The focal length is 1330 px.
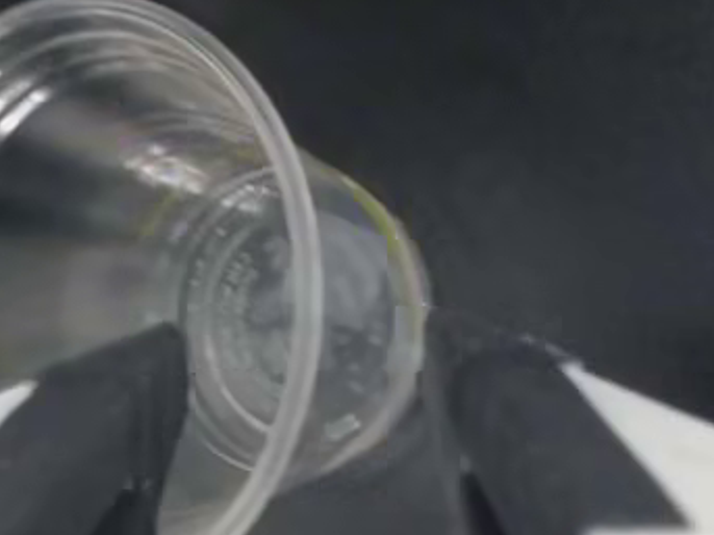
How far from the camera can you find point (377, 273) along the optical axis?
0.789 ft

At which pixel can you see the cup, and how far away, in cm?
(119,238), 24.5 cm

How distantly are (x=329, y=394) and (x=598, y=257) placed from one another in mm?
55

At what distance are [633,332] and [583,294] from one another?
0.035ft

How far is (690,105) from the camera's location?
0.218 metres

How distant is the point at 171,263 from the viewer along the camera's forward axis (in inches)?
9.86

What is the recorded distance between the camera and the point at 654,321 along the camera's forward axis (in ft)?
0.711

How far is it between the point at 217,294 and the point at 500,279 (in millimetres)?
55

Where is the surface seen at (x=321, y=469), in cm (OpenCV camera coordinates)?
(-0.6, 3.7, 24.3)

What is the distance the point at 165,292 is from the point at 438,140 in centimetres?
5.8

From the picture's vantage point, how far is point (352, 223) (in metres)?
0.244

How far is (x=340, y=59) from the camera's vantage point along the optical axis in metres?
0.251

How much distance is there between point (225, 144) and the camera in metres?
0.237

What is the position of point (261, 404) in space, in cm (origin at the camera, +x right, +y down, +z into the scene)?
(-1.8, 2.6, 24.8)

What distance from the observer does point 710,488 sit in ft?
0.250
